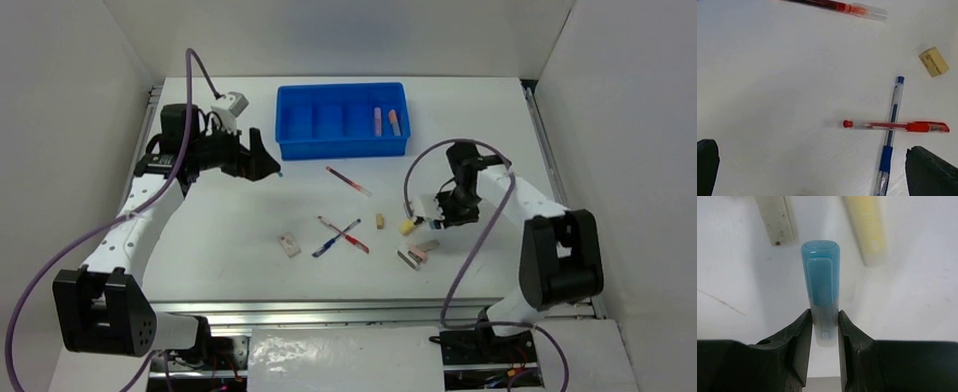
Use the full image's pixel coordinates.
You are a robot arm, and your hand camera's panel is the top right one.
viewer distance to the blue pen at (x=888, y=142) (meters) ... 0.394
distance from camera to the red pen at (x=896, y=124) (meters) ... 0.398
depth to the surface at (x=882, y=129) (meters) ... 0.397
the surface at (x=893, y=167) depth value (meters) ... 0.395
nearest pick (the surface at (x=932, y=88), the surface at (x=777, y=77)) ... surface at (x=777, y=77)
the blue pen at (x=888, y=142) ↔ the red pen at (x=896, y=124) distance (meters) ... 0.021
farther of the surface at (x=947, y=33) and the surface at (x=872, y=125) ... surface at (x=947, y=33)
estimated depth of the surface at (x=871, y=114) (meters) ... 0.396
